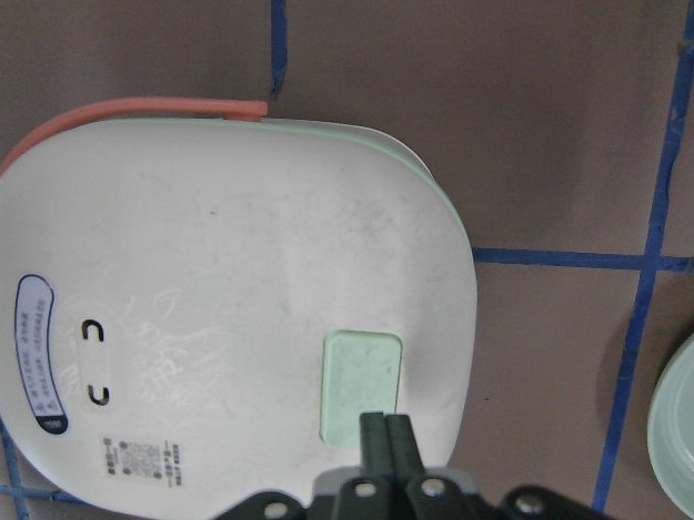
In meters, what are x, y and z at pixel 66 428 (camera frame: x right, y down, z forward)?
(-0.104, 0.062, 0.190)

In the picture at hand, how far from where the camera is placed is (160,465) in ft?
0.626

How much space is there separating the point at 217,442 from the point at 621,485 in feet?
1.108

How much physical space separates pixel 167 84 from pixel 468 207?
8.34 inches

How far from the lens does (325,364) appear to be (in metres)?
0.171

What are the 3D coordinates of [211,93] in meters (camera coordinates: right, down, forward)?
(-0.088, -0.108, 0.332)

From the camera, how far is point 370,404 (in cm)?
17.4

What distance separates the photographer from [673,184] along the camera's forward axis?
0.316 m

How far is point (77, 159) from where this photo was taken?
0.166 metres

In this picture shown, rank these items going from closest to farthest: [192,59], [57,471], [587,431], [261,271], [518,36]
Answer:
[261,271]
[57,471]
[518,36]
[192,59]
[587,431]

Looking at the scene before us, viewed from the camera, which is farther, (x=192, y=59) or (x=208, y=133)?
(x=192, y=59)

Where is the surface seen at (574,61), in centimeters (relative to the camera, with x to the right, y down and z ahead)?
(13.5, -11.8, 30.2)

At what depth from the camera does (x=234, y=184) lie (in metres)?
0.161

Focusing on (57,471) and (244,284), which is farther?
(57,471)

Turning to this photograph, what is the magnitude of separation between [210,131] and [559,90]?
0.752ft

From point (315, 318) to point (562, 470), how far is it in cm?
31.1

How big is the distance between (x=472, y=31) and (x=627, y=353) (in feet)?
0.783

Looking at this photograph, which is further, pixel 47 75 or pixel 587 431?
pixel 587 431

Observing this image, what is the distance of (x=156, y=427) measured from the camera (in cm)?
18.5

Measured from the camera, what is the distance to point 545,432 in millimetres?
377

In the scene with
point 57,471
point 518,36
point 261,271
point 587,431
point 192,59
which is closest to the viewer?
point 261,271

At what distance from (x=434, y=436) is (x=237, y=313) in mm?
82

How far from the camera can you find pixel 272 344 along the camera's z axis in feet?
0.561
